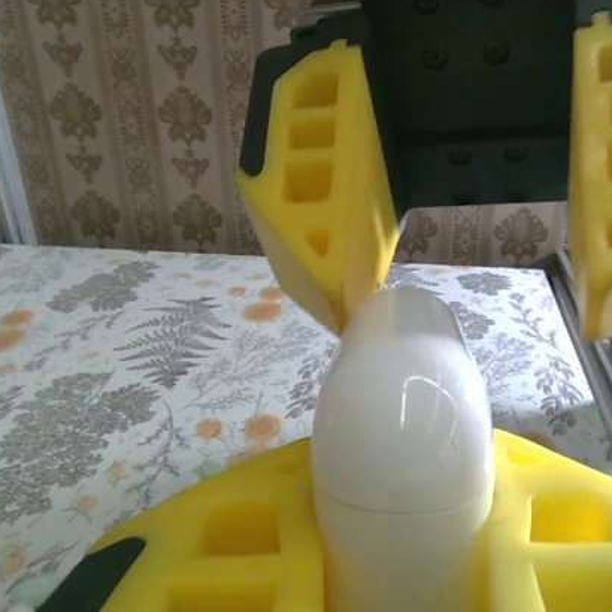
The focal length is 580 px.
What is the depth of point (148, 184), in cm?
75.1
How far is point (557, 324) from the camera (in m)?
0.580
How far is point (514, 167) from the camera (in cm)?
16.9
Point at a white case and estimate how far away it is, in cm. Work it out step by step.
Position in the image: (405, 418)
Edge pixels: (311, 448), (493, 448)
Size in pixels = 493 − 311 = 182 px
Real size ≈ 2.0 cm
Distance = focal length × real size ÷ size in pixels = 580 × 2.0 ÷ 182 = 6.4 cm
